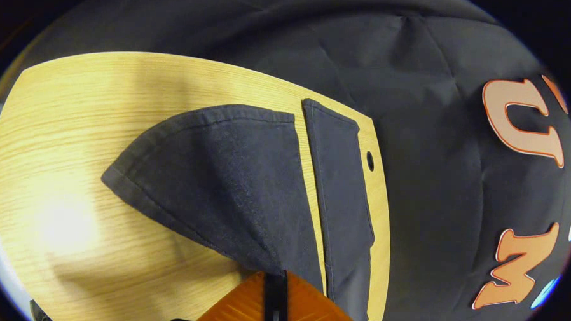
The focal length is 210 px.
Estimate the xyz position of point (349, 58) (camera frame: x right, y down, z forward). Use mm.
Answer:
(233, -436, 638)

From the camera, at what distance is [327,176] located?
313 mm

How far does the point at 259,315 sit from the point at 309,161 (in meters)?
0.24

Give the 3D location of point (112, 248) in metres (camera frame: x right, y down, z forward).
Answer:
(-0.115, 0.060, 0.086)

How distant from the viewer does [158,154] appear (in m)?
0.12

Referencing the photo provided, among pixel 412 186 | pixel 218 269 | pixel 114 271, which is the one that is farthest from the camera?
pixel 412 186

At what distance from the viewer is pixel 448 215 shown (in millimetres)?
494

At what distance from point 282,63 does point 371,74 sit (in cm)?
33.1

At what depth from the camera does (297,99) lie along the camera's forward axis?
30.6 cm

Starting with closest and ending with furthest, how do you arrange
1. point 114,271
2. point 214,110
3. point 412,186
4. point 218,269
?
point 114,271 → point 218,269 → point 214,110 → point 412,186

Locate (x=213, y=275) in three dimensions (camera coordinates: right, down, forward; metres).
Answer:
(-0.061, 0.107, 0.136)

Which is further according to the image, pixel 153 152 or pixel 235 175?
pixel 235 175

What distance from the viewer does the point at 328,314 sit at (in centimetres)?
7.0

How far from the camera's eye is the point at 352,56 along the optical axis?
24.87 inches

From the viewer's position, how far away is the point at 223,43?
25.46 inches

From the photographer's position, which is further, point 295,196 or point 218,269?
point 295,196

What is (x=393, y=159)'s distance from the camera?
0.66 metres

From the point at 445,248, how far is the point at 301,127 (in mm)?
686

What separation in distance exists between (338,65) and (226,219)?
2.426 feet

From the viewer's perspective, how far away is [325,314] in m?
0.07

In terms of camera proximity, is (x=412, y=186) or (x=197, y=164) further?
(x=412, y=186)

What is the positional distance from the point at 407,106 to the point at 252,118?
2.104 ft

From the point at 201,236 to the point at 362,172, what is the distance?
40.9 centimetres
